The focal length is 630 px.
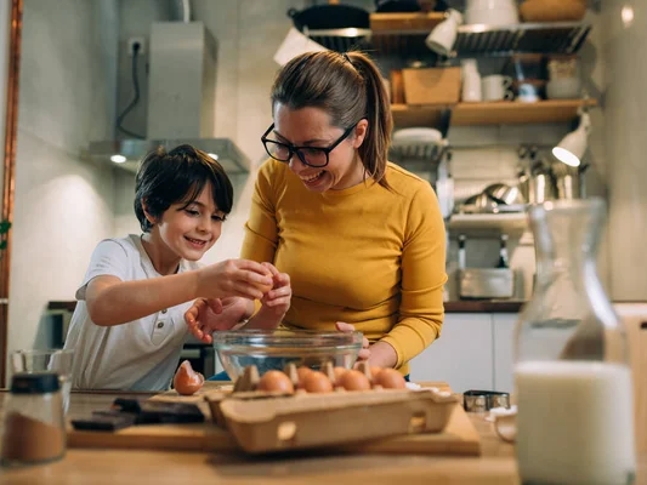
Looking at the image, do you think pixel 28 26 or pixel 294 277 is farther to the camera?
pixel 28 26

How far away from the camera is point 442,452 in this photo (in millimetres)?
690

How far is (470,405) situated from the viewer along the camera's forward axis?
38.2 inches

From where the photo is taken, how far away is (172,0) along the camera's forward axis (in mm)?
3488

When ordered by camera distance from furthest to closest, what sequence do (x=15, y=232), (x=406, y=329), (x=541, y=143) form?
(x=541, y=143) → (x=15, y=232) → (x=406, y=329)

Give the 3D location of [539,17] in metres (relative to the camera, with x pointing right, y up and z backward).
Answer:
(1.00, 1.05, -2.96)

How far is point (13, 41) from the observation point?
253 centimetres

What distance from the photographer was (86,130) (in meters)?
3.19

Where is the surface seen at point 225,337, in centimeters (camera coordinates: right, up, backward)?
(-15, -15, -97)

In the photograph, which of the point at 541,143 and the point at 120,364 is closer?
the point at 120,364

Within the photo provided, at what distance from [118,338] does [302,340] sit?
64 cm

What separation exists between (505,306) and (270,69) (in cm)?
182

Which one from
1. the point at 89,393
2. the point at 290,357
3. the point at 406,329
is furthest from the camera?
the point at 406,329

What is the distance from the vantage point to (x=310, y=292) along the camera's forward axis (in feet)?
4.75

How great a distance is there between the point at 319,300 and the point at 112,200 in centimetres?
235

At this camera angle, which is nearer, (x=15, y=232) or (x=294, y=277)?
(x=294, y=277)

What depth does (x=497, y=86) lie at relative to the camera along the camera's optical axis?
3.02 metres

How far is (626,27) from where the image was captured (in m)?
2.91

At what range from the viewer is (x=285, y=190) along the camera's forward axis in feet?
4.97

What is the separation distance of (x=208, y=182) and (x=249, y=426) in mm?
890

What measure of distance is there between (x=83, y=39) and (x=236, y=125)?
880 mm

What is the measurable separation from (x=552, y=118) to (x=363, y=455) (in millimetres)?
2904

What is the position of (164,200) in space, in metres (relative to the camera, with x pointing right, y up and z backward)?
(-0.36, 0.09, -1.41)
